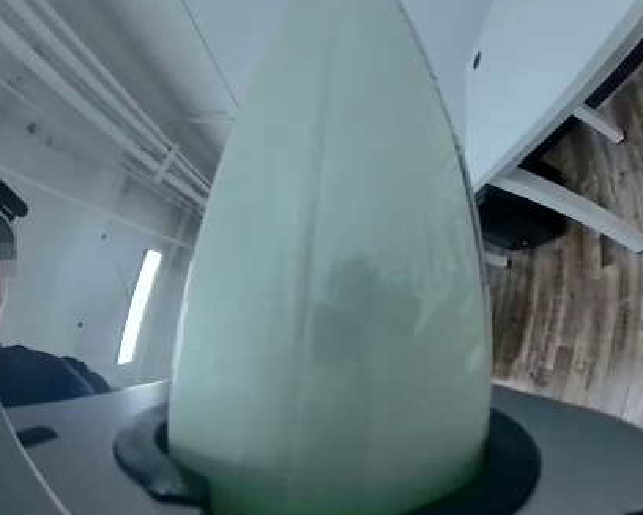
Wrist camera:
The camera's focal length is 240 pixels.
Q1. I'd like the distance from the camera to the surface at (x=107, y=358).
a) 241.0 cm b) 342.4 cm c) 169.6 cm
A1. a

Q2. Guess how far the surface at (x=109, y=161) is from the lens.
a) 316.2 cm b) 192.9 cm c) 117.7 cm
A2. b

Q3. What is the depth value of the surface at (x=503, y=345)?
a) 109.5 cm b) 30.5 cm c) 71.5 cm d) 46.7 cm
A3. a

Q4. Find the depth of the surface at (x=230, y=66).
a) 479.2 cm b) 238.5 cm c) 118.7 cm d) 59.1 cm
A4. c

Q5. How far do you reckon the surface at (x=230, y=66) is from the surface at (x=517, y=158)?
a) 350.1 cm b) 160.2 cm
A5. b

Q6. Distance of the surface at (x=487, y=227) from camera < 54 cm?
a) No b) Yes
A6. a

